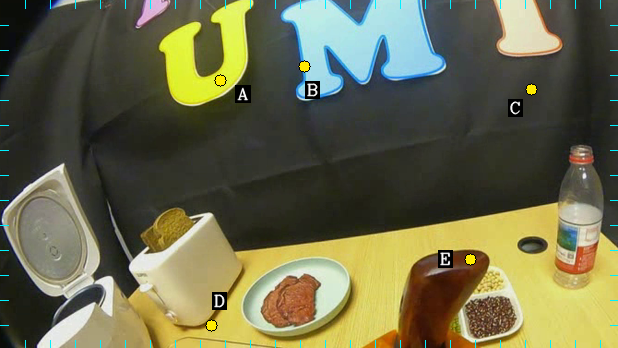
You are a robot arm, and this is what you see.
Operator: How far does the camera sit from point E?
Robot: 3.1 inches
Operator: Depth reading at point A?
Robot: 29.9 inches
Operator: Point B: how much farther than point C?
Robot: 7.1 inches
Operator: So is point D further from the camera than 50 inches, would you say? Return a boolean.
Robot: false
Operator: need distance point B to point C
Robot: 21.1 inches
